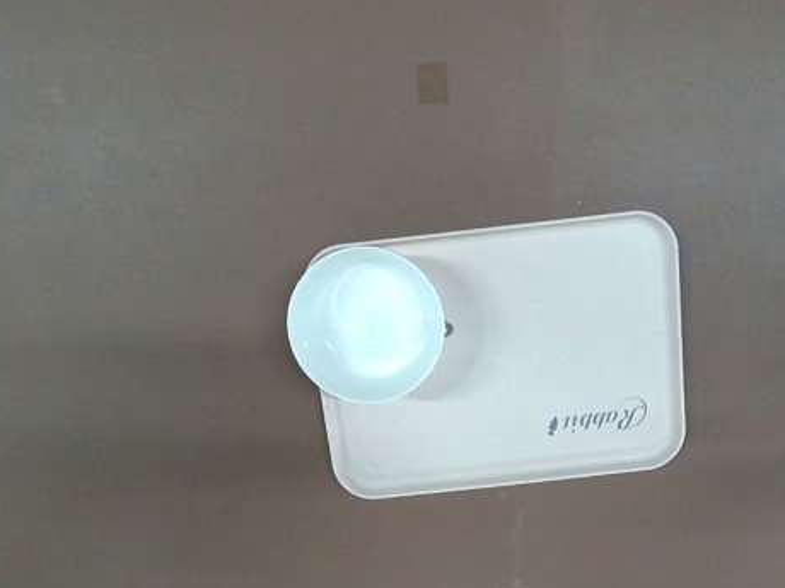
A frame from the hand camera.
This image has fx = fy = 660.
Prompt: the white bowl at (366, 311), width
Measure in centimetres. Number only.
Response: 11.7

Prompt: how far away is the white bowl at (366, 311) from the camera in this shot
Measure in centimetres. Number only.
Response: 53.2

